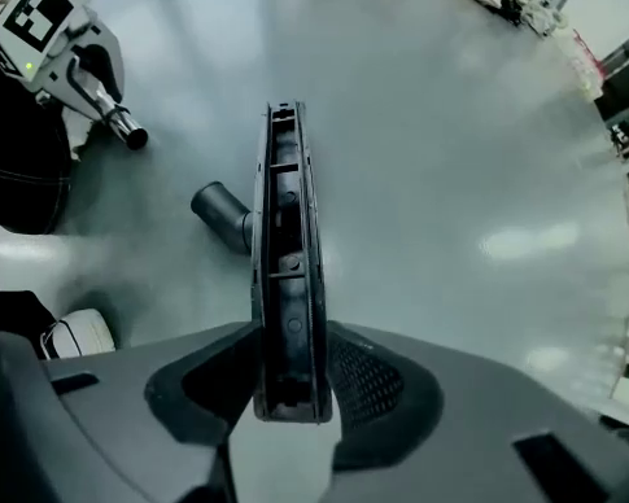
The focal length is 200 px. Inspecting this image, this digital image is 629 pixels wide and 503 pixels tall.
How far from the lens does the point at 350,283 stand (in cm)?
22.4

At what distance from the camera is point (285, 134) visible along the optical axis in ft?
0.433

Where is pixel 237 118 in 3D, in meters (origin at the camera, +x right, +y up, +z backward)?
(-0.102, 0.180, -0.218)

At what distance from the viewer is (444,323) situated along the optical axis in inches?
9.17

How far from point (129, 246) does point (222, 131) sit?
0.208 meters

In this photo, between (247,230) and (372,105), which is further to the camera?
(372,105)

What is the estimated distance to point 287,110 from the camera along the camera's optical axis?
5.15 inches

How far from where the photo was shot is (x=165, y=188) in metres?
0.210

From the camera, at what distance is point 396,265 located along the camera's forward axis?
0.229 meters

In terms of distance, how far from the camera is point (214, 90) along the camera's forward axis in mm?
216

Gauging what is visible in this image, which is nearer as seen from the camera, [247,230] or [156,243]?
[247,230]

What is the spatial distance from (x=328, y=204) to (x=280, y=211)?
113 millimetres

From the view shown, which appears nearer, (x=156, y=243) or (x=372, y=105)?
(x=156, y=243)

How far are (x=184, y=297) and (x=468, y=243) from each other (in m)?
0.376

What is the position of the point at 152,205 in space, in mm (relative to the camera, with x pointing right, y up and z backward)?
(-217, 58, -208)

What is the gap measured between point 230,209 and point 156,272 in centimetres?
14.4

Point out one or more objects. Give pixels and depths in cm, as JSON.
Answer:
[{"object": "long black floor nozzle", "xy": [283, 227], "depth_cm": 12.2}]

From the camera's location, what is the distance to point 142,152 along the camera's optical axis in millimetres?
206
